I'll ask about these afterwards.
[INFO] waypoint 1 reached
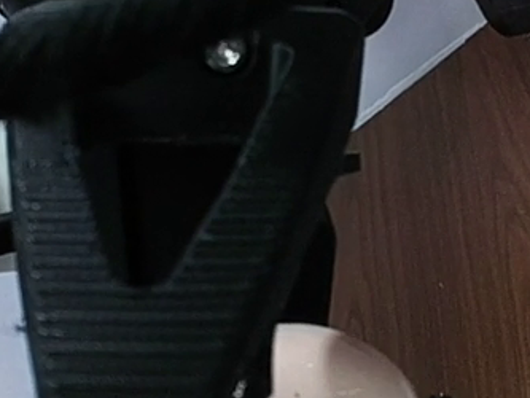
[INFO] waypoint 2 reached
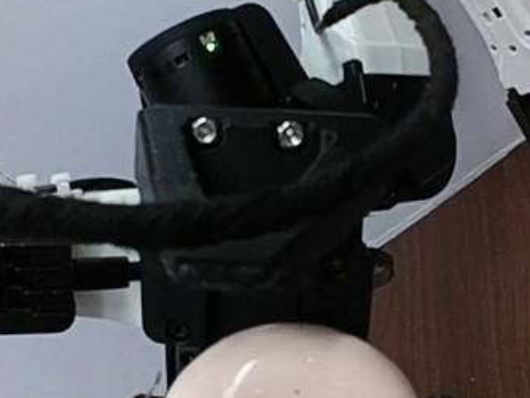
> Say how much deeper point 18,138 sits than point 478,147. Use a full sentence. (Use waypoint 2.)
Taking point 478,147 as the reference, point 18,138 is farther away by 15.8 cm.
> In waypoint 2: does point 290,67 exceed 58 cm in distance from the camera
no
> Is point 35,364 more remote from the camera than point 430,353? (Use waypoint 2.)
yes
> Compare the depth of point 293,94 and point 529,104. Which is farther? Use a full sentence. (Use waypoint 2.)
Of the two, point 293,94 and point 529,104, the farther is point 529,104.
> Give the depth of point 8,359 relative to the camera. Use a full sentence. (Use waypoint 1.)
Seen from the camera, point 8,359 lies at a depth of 71.2 cm.
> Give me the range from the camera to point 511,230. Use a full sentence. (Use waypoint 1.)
Point 511,230 sits 40.0 cm from the camera.
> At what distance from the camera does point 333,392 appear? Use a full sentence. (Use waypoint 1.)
Looking through the camera, point 333,392 is about 8.1 cm away.
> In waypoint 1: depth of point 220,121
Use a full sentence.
The range from the camera to point 220,121 is 8.8 cm.
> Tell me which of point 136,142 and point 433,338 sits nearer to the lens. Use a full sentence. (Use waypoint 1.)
Of point 136,142 and point 433,338, the shallower in depth is point 136,142.
